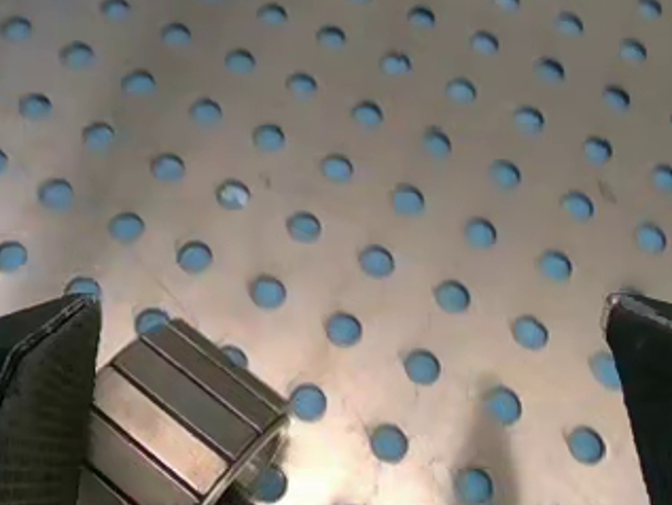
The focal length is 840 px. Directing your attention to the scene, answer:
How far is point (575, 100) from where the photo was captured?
0.608 ft

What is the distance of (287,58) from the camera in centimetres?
17.9

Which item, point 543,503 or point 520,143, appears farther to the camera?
point 520,143

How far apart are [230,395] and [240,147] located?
0.208ft

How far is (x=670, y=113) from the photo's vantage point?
18.8 centimetres

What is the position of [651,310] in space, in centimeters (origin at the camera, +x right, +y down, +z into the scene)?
(3.5, 0.7, 9.8)

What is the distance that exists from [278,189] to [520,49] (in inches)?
2.65

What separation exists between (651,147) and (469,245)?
50 millimetres

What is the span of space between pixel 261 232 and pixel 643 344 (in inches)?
3.11

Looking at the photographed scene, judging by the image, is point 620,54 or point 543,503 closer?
point 543,503

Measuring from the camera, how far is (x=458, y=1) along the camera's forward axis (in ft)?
0.637

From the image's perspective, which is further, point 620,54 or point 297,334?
point 620,54

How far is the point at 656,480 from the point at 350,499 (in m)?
0.056

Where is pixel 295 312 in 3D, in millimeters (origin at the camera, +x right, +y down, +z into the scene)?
(-8, 11, 152)

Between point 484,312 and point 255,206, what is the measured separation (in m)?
0.047

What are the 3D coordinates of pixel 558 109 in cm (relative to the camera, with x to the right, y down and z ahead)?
(4.7, -3.1, 18.4)

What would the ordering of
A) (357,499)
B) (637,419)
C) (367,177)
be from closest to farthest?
(637,419) < (357,499) < (367,177)

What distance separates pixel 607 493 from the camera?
14.5cm

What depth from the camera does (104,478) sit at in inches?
4.29

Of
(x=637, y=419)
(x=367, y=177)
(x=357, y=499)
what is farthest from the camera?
(x=367, y=177)

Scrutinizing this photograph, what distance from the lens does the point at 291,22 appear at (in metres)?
0.184

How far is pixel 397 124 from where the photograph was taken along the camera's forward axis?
175 millimetres

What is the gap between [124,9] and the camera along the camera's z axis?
0.180 meters
